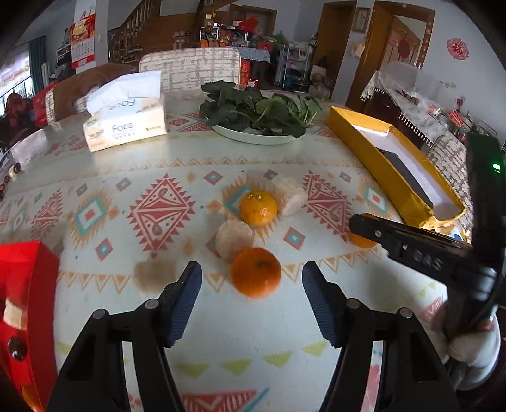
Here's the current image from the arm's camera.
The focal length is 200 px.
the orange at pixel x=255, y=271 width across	0.035m
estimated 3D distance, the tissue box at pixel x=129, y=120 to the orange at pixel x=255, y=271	0.274m
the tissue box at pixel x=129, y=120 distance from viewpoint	0.223m
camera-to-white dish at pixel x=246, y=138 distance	0.262m
